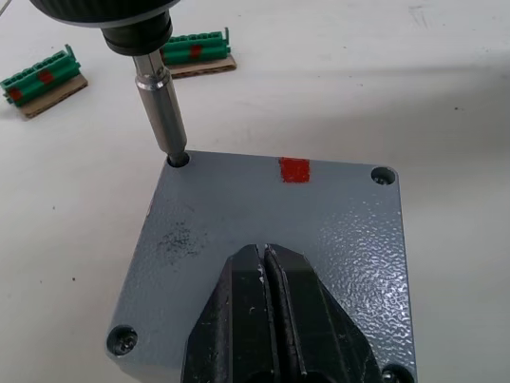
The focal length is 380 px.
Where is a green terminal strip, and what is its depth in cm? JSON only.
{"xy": [49, 73], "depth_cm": 22.7}
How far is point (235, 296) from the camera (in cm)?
7.4
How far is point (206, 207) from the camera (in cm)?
11.4
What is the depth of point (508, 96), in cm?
21.8
